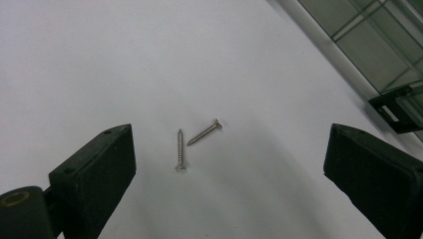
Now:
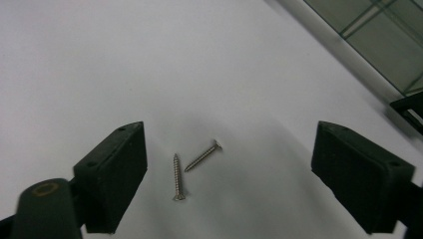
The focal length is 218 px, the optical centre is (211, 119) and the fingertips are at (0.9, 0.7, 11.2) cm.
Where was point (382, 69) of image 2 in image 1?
[364, 70]
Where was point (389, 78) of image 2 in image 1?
[370, 79]
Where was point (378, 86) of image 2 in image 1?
[360, 85]
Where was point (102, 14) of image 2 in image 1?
out of view
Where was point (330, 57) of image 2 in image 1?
[321, 57]
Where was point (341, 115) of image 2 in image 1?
[328, 109]
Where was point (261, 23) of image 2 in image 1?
[264, 22]
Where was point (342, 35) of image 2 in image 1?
[333, 38]
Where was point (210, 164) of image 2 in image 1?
[209, 141]
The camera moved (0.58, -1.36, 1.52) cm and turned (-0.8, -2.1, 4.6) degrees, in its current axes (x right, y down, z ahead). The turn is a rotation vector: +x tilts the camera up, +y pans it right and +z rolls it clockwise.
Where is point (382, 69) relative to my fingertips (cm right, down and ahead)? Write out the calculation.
Same point in image 1: (364, 70)
Lens distortion: small
Corrected for the turn = (364, 70) rotated by (0.8, 2.1, -4.6) degrees = (372, 53)
Shift in y = 53 - 69 = -16 px
Pixels from centre = 53 - 119 = -66 px
Depth = (focal length × move down - pixels from centre × move ahead) / shift = (218 × (-1.36) - (-66) × 1.52) / (-16) = (-296.48 - (-100.32)) / (-16) = -196.16 / (-16) = 12.3 cm
Right of the camera = (x - centre x) × depth / focal length = (382 - 211) × 12.3 / 218 = 9.6 cm
Down from the camera = (y - centre y) × depth / focal length = (69 - 119) × 12.3 / 218 = -2.8 cm
From the fingertips = (right, down, depth) - fingertips = (9.6, -2.8, 12.3) - (0.9, 0.7, 11.2) = (8.7, -3.5, 1.1) cm
Would the fingertips close on that exact spot? no
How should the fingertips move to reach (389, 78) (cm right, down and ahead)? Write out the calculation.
Same point in image 1: (370, 79)
Lens distortion: small
Corrected for the turn = (370, 79) rotated by (0.8, 2.1, -4.6) degrees = (379, 61)
Shift in y = 61 - 78 = -17 px
Pixels from centre = 61 - 119 = -58 px
Depth = (focal length × move down - pixels from centre × move ahead) / shift = (218 × (-1.36) - (-58) × 1.52) / (-17) = (-296.48 - (-88.16)) / (-17) = -208.32 / (-17) = 12.3 cm
Right of the camera = (x - centre x) × depth / focal length = (389 - 211) × 12.3 / 218 = 10.0 cm
Down from the camera = (y - centre y) × depth / focal length = (78 - 119) × 12.3 / 218 = -2.3 cm
From the fingertips = (right, down, depth) - fingertips = (10.0, -2.3, 12.3) - (0.9, 0.7, 11.2) = (9.1, -3.0, 1.1) cm
Would the fingertips close on that exact spot? no
